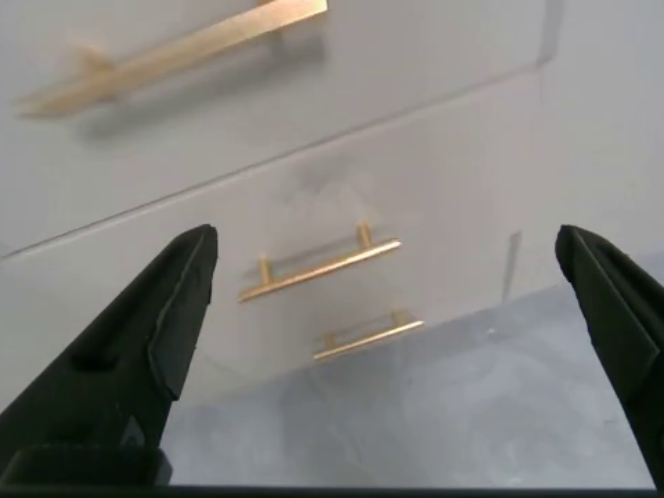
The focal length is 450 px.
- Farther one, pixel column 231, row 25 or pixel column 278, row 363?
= pixel column 278, row 363
